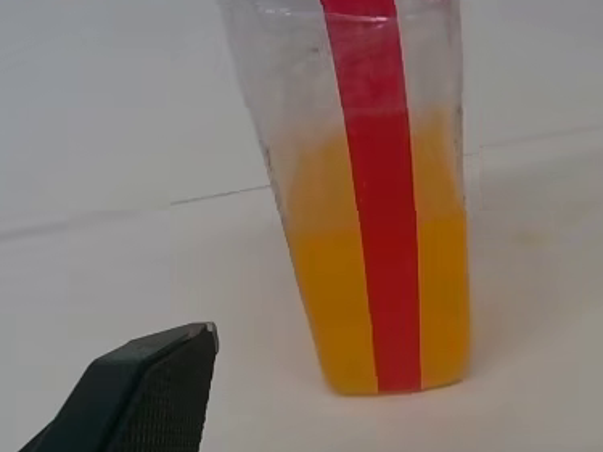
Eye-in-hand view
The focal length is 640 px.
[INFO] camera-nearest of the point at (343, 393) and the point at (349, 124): the point at (349, 124)
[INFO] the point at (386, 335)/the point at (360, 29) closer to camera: the point at (360, 29)
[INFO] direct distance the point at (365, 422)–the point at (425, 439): 17mm
